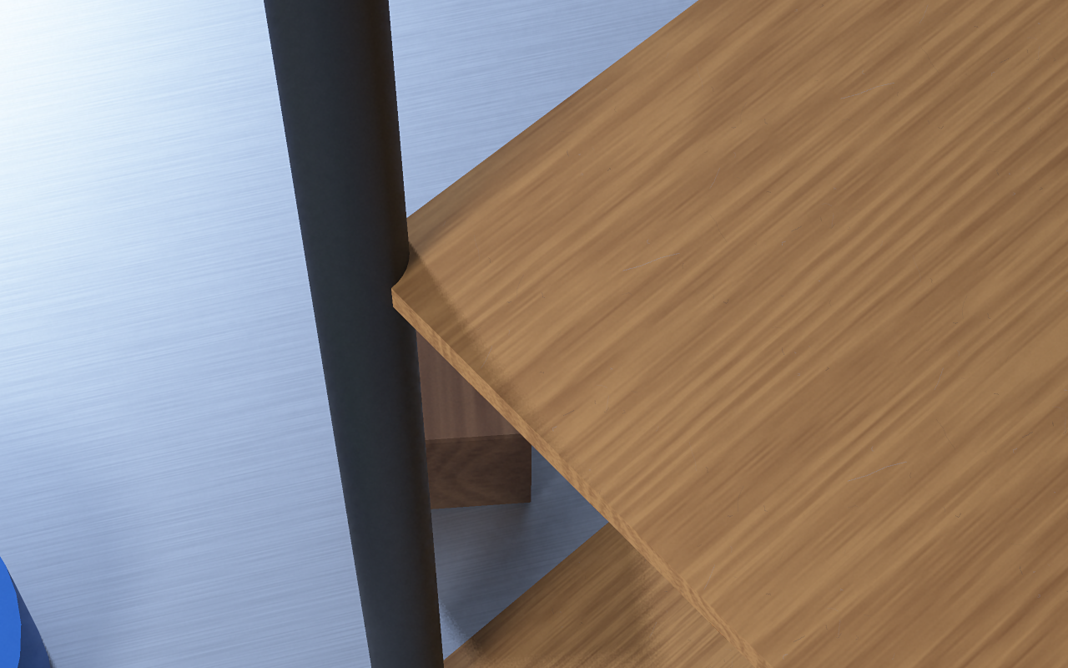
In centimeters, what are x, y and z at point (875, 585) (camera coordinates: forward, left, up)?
(40.0, -6.0, -4.4)

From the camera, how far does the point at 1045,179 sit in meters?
0.441

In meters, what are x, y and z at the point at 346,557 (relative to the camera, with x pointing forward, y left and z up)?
(0.667, 0.055, -0.066)

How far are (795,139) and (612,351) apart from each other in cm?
6.0

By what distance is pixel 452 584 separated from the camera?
66.3 centimetres

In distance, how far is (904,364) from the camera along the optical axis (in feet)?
1.382

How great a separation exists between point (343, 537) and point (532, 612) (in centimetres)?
6.2

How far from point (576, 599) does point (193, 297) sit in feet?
0.519

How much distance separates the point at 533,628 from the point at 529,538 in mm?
32

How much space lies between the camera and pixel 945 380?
1.377 ft

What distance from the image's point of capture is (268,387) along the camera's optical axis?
2.277 ft

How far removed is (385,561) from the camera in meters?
0.536

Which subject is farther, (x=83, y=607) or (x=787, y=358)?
(x=83, y=607)

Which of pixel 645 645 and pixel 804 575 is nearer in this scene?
pixel 804 575

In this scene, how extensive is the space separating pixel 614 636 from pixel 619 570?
0.020 metres

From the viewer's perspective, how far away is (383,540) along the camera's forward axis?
526 millimetres

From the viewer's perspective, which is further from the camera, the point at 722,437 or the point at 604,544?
the point at 604,544

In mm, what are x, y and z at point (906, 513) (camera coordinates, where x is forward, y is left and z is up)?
(407, -67, -32)

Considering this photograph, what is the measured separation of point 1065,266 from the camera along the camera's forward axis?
43.2cm

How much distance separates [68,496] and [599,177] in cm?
29.0

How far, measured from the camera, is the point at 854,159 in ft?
1.455
